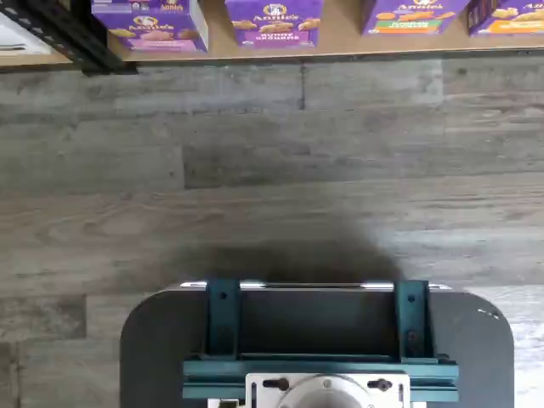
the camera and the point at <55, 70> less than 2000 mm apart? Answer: yes
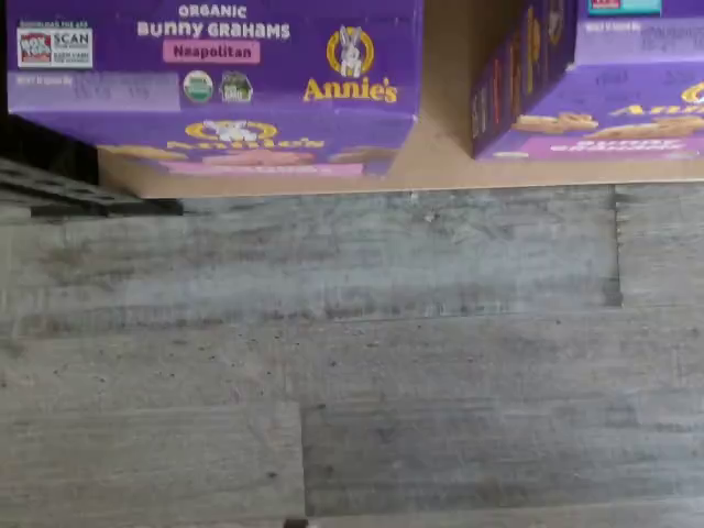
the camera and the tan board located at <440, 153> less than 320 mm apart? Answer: no
